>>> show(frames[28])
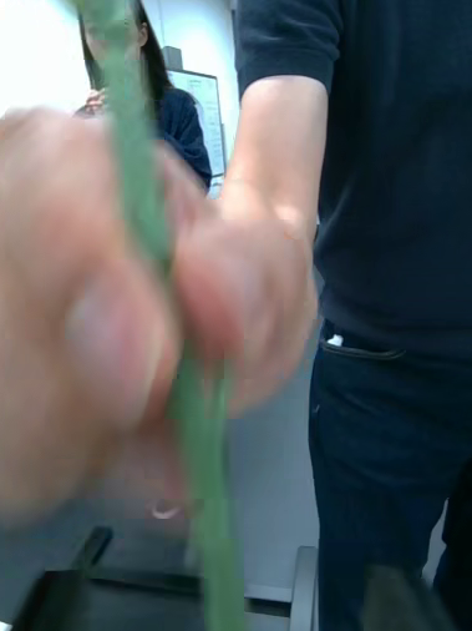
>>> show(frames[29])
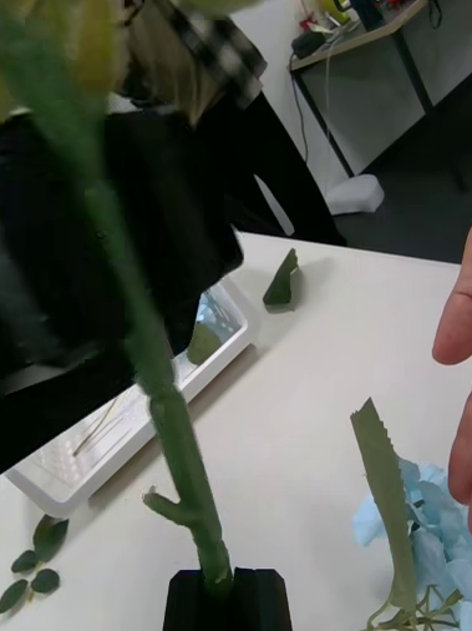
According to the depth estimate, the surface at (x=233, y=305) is 64.5 cm from the camera.
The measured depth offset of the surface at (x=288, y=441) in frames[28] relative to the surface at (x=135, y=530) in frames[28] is 42.5 cm.
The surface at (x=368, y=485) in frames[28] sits 66.4 cm from the camera.
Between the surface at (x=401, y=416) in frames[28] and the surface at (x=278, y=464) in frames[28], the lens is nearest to the surface at (x=401, y=416) in frames[28].
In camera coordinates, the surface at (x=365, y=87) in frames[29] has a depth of 254.2 cm.
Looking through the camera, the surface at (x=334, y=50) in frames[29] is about 203.5 cm away.
